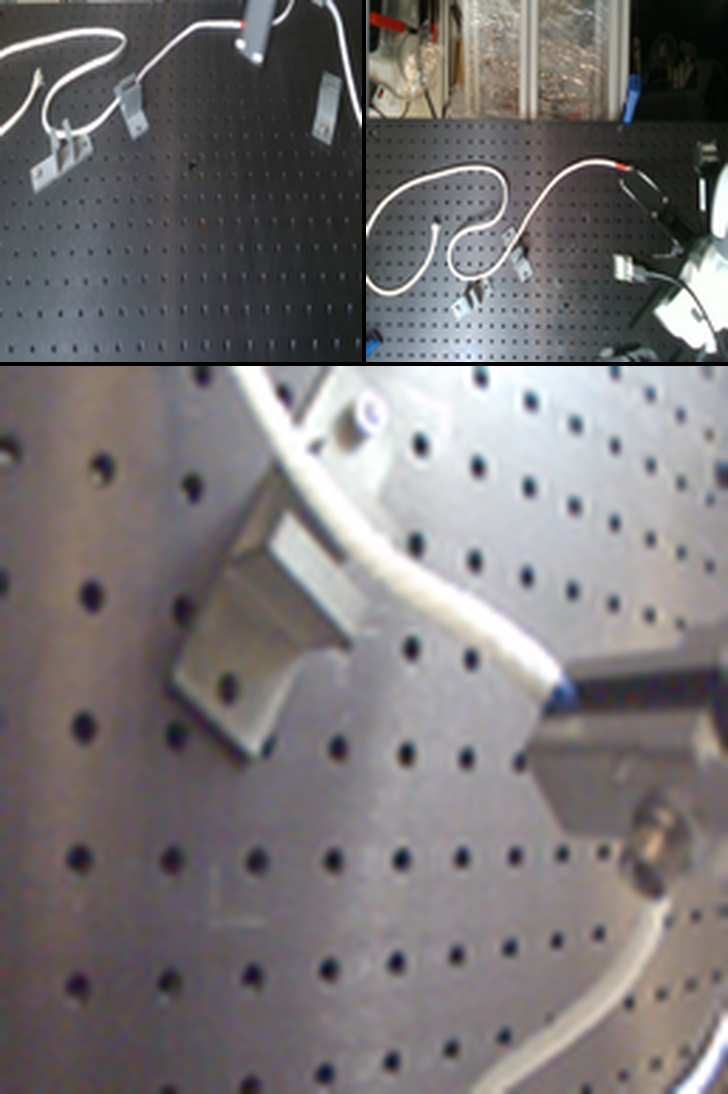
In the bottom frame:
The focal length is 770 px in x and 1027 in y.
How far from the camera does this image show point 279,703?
20.1cm

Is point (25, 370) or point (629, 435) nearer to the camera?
point (25, 370)

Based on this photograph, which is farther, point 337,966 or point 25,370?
point 337,966

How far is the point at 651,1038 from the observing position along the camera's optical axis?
0.303 meters

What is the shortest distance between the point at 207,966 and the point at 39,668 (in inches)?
2.81

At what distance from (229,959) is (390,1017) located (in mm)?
56

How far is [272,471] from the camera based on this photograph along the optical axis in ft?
0.648

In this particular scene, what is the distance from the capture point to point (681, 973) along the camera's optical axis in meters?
0.313

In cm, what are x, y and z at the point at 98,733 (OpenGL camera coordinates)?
(-6.4, -0.1, -17.8)

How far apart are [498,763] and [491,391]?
0.308 ft

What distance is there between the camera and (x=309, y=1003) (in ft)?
0.691

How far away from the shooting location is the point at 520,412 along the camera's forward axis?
0.831 feet

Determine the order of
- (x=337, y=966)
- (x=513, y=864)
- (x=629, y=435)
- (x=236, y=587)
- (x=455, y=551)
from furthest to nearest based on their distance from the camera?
(x=629, y=435) → (x=513, y=864) → (x=455, y=551) → (x=337, y=966) → (x=236, y=587)

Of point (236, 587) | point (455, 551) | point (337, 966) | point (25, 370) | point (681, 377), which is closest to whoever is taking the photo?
point (25, 370)

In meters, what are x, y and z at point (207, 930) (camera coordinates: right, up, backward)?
(-0.041, -0.039, -0.194)

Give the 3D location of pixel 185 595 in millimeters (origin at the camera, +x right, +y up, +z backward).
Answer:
(-45, 26, -191)

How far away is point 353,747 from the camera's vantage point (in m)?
0.218

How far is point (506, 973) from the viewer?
253 mm

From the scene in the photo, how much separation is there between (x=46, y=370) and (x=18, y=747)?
6.9cm

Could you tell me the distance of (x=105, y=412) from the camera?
6.94 inches

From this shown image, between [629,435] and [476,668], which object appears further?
[629,435]

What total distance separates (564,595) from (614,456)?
5.5cm

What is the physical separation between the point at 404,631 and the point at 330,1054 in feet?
0.314
